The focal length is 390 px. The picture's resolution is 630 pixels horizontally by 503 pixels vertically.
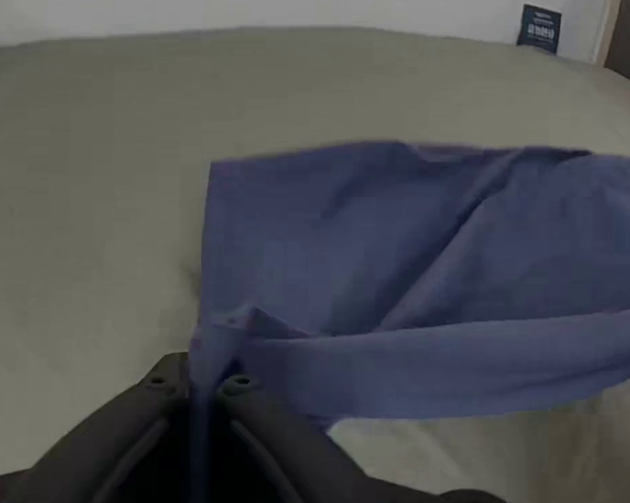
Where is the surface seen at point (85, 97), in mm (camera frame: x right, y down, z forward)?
(-331, -229, 465)

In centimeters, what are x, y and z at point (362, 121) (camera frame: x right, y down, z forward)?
(6.7, -16.4, 48.0)

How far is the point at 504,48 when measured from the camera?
0.874 metres

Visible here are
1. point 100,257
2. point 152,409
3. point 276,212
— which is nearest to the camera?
point 152,409

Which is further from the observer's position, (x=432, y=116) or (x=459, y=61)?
(x=459, y=61)

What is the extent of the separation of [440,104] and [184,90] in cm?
38.5

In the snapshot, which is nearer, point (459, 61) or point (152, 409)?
point (152, 409)

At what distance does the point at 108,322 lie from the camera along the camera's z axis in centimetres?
24.2

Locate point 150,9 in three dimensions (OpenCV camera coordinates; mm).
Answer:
(-364, -581, 731)

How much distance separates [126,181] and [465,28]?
1012 mm

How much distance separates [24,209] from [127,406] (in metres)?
0.329

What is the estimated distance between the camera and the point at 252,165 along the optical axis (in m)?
0.364

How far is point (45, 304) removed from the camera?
0.785ft

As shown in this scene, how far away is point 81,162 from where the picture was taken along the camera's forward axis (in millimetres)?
355

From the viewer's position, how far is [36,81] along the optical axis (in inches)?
19.93

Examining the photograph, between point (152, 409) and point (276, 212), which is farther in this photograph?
point (276, 212)

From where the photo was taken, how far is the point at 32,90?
0.475 m

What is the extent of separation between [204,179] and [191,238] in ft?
0.260

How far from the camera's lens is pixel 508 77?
698 millimetres

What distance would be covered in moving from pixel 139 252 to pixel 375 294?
187 mm

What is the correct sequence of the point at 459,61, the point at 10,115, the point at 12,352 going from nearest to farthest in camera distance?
the point at 12,352, the point at 10,115, the point at 459,61

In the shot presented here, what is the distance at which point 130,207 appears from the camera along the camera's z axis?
320 mm

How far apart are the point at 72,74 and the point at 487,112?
702mm
